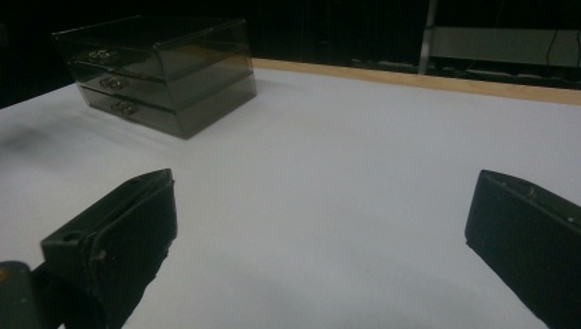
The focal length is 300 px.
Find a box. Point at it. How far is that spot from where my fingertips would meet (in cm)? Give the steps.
Where the fingertips would meet: at (313, 181), depth ≈ 11.2 cm
Box: at (161, 69), depth ≈ 29.6 cm
Ahead = object depth - fingertip depth = 29.6 - 11.2 = 18.4 cm
Right of the fingertips ≈ -13.7 cm
Down from the fingertips ≈ -10.1 cm
Straight-line distance = sqrt(ahead^2 + right^2 + down^2) = sqrt(18.4^2 + (-13.7)^2 + (-10.1)^2) = 25.1 cm
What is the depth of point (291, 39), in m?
1.576
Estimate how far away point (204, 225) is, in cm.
23.4
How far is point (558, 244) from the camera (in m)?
0.064
